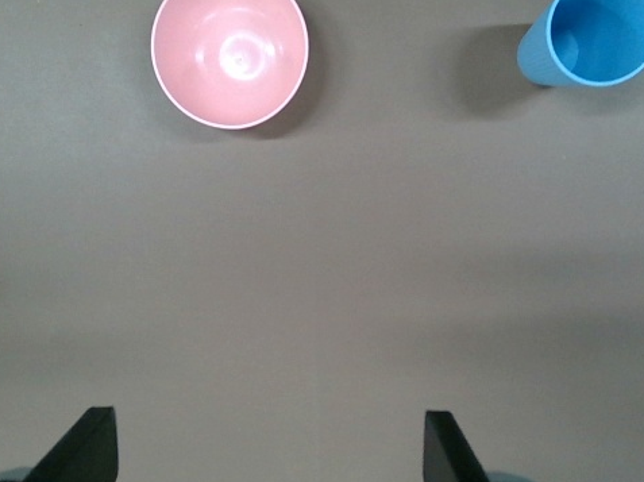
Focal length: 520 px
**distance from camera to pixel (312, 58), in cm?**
48.8

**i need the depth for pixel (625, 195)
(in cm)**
49.6

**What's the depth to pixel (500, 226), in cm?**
50.6

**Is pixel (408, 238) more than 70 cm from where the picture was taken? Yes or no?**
No

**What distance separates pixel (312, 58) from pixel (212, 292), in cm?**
24.9

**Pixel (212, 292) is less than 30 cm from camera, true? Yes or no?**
No

